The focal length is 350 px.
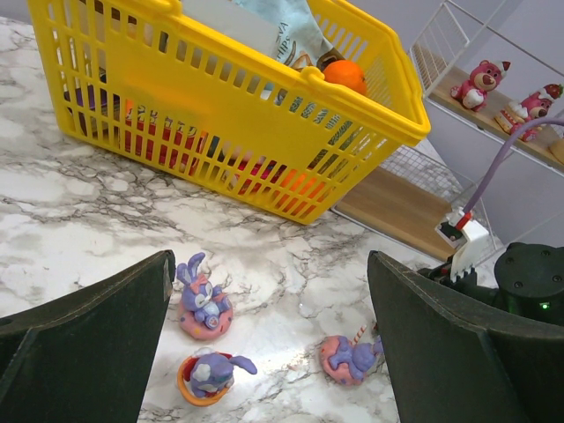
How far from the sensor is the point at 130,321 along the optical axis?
10.9 centimetres

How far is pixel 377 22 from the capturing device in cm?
56.5

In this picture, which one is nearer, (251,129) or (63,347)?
(63,347)

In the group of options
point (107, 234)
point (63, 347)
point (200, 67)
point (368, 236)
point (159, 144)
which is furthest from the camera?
point (368, 236)

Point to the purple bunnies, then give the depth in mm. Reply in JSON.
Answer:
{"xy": [205, 305], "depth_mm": 374}

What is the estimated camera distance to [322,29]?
58.0 centimetres

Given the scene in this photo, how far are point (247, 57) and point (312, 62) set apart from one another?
0.855 ft

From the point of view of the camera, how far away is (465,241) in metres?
0.380

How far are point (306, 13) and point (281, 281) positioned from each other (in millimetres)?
387

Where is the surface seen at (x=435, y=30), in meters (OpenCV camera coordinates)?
(0.245, -0.300, 0.552)

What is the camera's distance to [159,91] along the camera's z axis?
1.248 ft

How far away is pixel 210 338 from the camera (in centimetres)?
37.2

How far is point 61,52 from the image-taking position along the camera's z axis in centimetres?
36.5

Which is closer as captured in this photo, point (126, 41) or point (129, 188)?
point (126, 41)

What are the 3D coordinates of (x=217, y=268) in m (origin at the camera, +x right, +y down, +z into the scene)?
(-0.086, 0.067, 0.442)

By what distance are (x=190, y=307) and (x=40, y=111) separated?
0.356 metres

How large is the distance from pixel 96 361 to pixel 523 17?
1.086m

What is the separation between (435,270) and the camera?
394 millimetres
